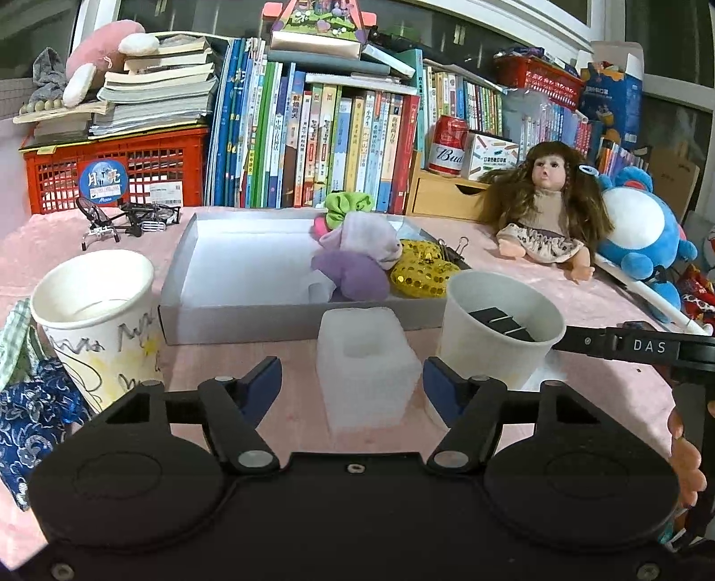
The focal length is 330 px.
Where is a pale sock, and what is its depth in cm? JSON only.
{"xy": [364, 236], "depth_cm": 33.2}
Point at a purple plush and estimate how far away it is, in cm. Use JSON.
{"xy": [352, 277], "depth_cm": 29.4}
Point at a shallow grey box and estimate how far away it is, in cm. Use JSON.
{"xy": [241, 320], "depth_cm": 23.1}
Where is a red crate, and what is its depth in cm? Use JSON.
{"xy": [120, 172], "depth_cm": 43.3}
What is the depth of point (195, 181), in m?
0.478
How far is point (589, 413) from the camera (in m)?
0.068
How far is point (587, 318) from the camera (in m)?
0.359
